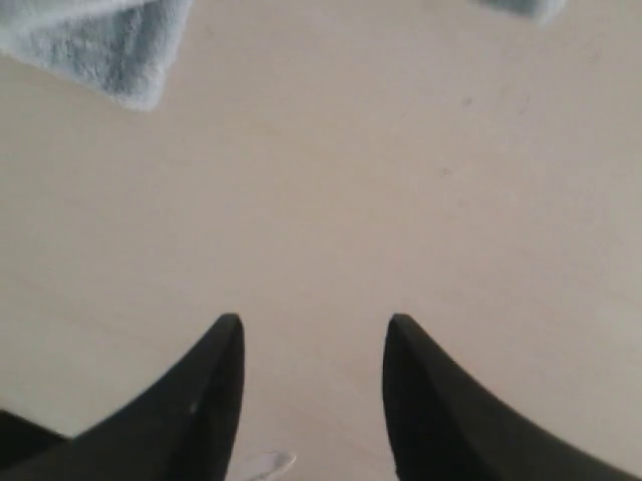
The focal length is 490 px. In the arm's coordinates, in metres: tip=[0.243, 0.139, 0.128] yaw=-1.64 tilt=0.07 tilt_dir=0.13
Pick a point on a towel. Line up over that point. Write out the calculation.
Towel: pixel (114, 47)
Spot straight below the gripper: (318, 211)
Error right in the picture ~ -0.091 m
Error up in the picture ~ 0.073 m
Picture right, in the arm's axes = (cos(yaw), sin(yaw)) = (cos(-1.64), sin(-1.64)) = (-0.069, -0.998)
Picture up, in the arm's axes = (-sin(yaw), cos(yaw)) = (0.998, -0.069)
Move = error right * picture right + error up * picture up = -0.091 * (-0.069, -0.998) + 0.073 * (0.998, -0.069) = (0.079, 0.086) m
Target = tip + move = (0.243, 0.139) + (0.079, 0.086) = (0.322, 0.225) m
Distance to move = sqrt(0.079**2 + 0.086**2) = 0.117 m
Lined up already (within 0.02 m)? 0.117 >= 0.02, so no
